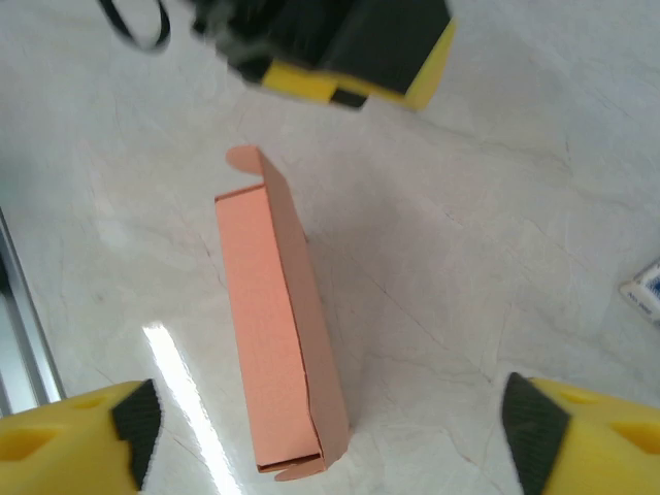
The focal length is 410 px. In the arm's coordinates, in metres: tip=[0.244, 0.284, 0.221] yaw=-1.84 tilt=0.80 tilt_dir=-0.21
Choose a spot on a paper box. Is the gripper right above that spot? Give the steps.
Paper box: at (296, 407)
Going straight down, the gripper lands at: (350, 395)
Gap right in the image ≈ -0.024 m
Gap up in the image ≈ -0.004 m
Image right, in the arm's axes = (cos(yaw), sin(yaw)) = (cos(-1.84), sin(-1.84)) = (-0.266, -0.964)
Image up, in the arm's axes = (-sin(yaw), cos(yaw)) = (0.964, -0.266)
Move = gap right * image right + gap up * image up = -0.024 * (-0.266, -0.964) + (-0.004) * (0.964, -0.266) = (0.003, 0.024) m
New position = tip + move = (0.244, 0.284) + (0.003, 0.024) = (0.247, 0.308) m
Distance to move = sqrt(0.003^2 + 0.024^2) = 0.024 m
Lined up (within 0.02 m)? 0.024 >= 0.02, so no
